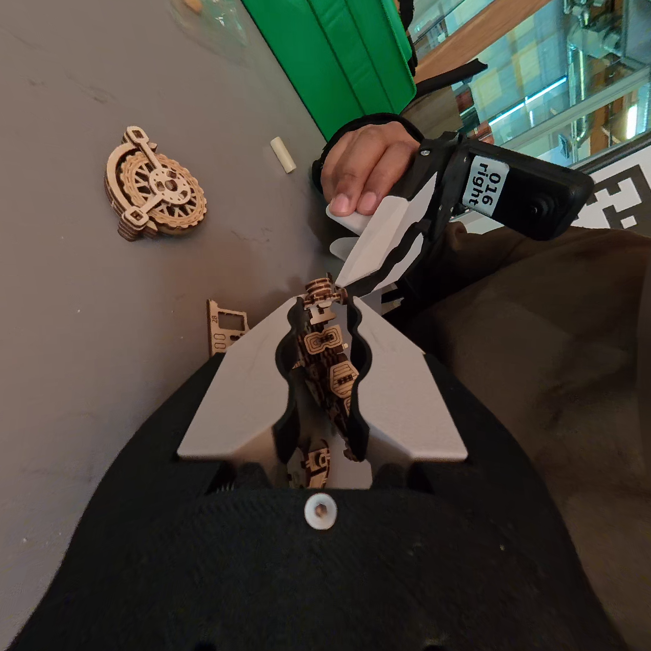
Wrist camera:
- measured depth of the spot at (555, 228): 19.0 cm
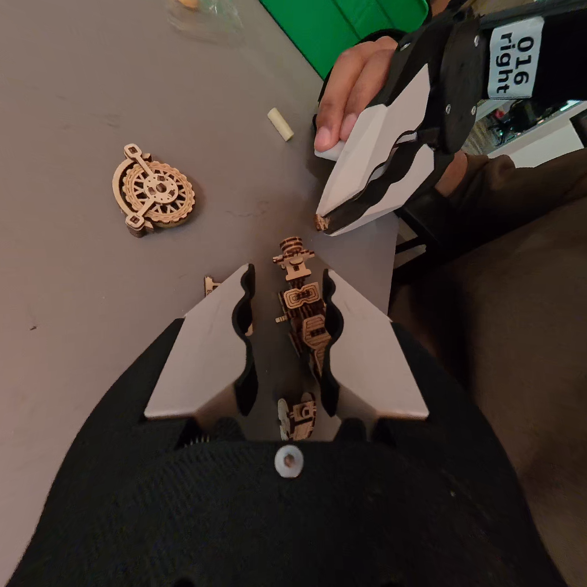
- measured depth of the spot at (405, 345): 8.3 cm
